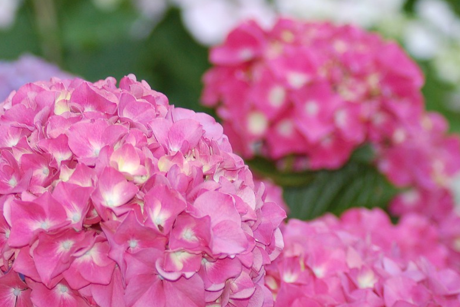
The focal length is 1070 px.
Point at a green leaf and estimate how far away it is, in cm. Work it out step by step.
Pixel: (339, 191)
Edges: (287, 202), (389, 183)
Apparent size = sqrt((389 - 287)^2 + (202 - 183)^2) = 104 px
Actual size: about 7.4 cm
Depth = focal length * actual size / apparent size = 1070 * 7.4 / 104 = 76.1 cm
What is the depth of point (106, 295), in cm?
51.2
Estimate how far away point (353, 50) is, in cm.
76.5
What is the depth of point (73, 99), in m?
0.557
